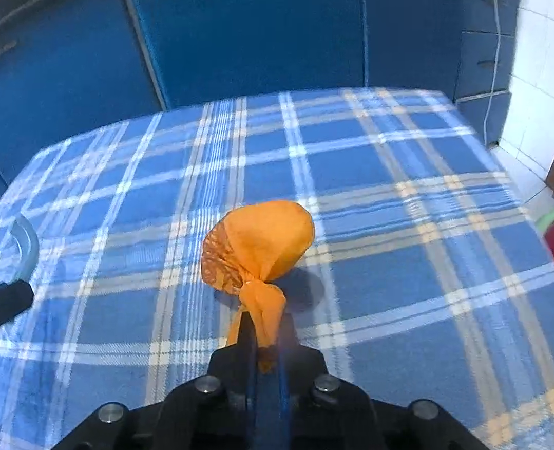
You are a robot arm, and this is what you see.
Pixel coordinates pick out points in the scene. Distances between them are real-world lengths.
How far do you reckon the point at 435,360 is from the point at 238,139?
9.1 inches.
Tell me the distance from the camera to the point at 435,360.
4.7 inches.
Give the range difference of the point at 238,139 relative to the point at 166,290.
4.1 inches.
How far away does the point at 186,6 sit from the point where this was shot?
17.4 inches.
Depth check: which is nearer the camera, the point at 524,196 or the point at 491,35?
The point at 491,35.
distance from camera to the point at 52,24?
13.9 inches.
Estimate how far the point at 186,6 lies from the point at 491,35 in the physical scene.
37.4 inches.
Distance, the point at 524,196 to the point at 52,24?
56.4 inches.
